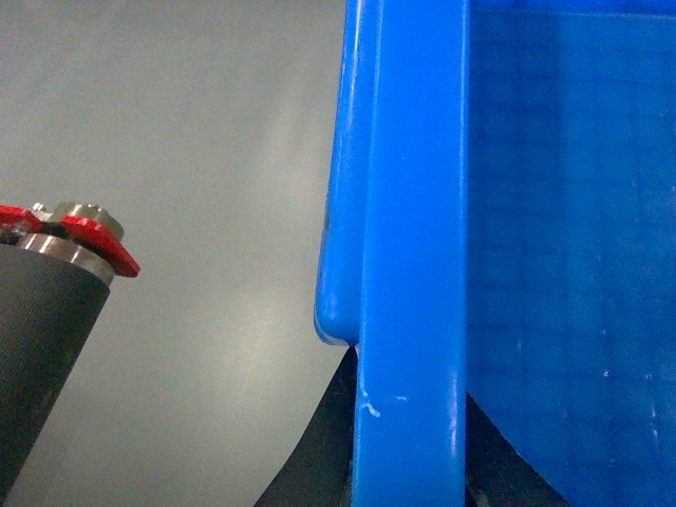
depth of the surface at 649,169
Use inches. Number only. 9.2
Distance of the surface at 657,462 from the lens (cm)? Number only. 19.9
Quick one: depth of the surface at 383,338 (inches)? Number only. 2.4
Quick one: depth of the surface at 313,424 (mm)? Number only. 73
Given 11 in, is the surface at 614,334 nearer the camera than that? yep
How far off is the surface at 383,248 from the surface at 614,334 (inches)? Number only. 7.8
